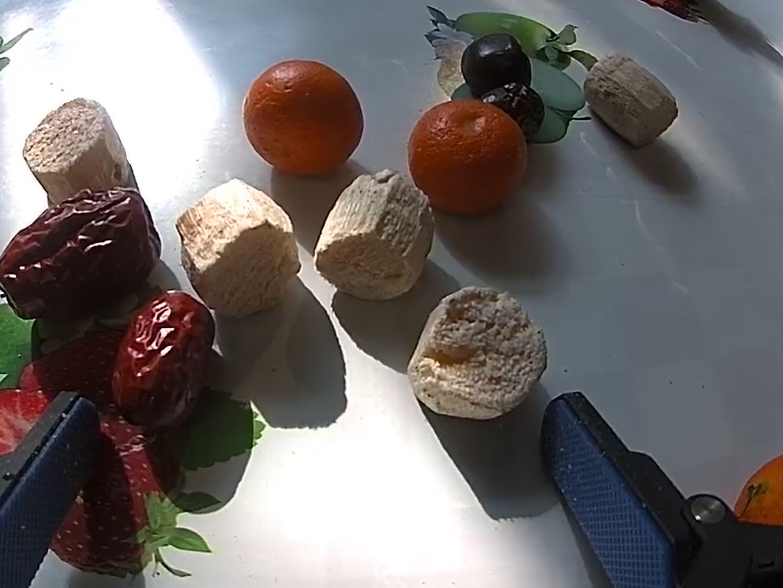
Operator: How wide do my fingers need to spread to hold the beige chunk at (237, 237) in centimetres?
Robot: It's about 2.5 cm across.
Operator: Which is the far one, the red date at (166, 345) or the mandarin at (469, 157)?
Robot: the mandarin
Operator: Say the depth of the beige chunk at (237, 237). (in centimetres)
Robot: 10.8 cm from the camera.
